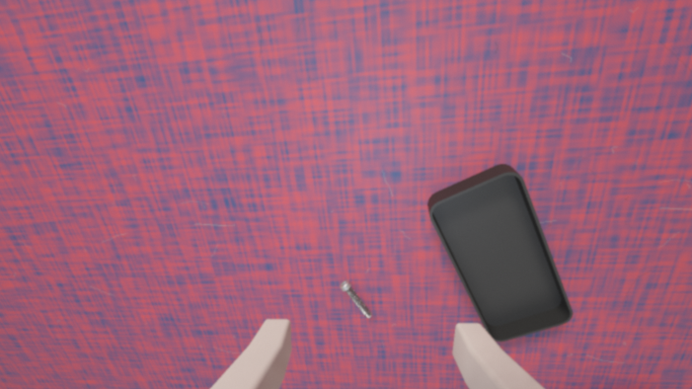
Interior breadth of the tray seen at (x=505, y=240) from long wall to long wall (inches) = 2.3
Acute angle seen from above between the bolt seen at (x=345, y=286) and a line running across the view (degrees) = 55
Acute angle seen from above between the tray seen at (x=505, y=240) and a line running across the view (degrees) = 61
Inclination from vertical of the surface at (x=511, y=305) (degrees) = 90
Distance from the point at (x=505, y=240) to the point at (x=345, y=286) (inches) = 4.9
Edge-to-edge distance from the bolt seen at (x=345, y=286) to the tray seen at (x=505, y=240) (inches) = 3.1
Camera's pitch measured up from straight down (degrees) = 22
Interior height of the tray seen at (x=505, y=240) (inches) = 0.6
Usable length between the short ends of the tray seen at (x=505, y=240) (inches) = 5.0
